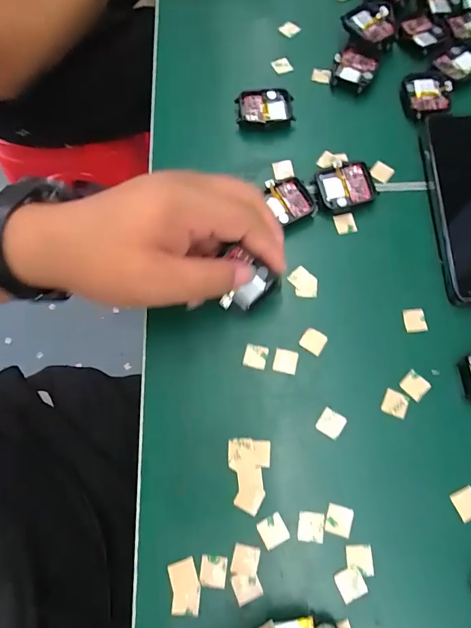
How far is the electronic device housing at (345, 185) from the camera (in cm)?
29.7
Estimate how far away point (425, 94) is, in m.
0.318
